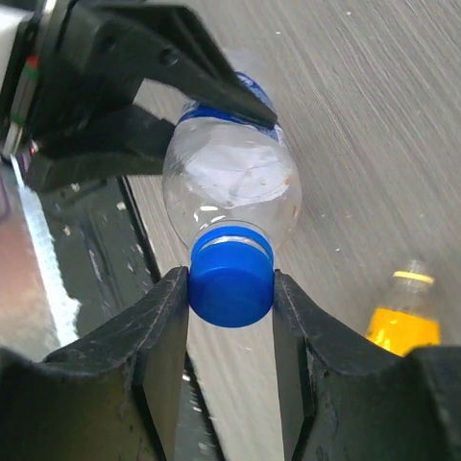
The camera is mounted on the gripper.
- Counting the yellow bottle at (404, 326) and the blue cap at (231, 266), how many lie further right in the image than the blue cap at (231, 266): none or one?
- One
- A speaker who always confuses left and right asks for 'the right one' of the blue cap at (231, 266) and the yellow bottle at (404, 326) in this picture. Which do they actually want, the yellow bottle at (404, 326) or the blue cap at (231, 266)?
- The blue cap
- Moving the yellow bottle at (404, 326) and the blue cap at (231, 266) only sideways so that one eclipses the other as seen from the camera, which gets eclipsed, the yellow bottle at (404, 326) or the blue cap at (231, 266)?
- The yellow bottle
